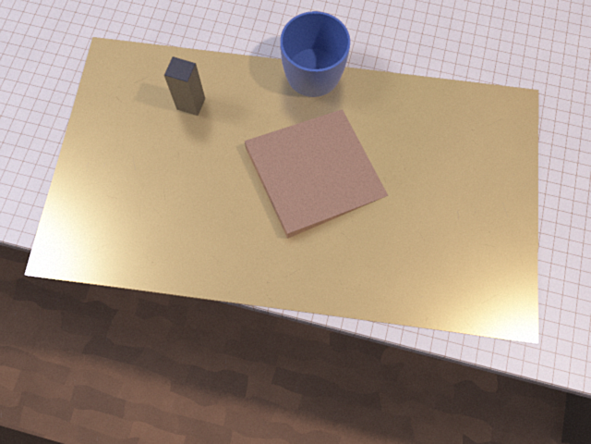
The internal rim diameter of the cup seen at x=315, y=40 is 8.6 centimetres.
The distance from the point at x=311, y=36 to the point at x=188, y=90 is 19.8 centimetres.
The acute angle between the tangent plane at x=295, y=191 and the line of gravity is 81 deg.
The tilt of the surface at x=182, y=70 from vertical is 90 deg.
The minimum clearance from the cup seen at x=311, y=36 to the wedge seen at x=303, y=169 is 3.0 centimetres.
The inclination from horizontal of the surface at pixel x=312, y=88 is 83 deg.
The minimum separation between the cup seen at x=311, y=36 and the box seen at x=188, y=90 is 11.2 centimetres.
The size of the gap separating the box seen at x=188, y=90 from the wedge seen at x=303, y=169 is 8.3 centimetres.
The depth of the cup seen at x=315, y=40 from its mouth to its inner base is 7.1 centimetres.
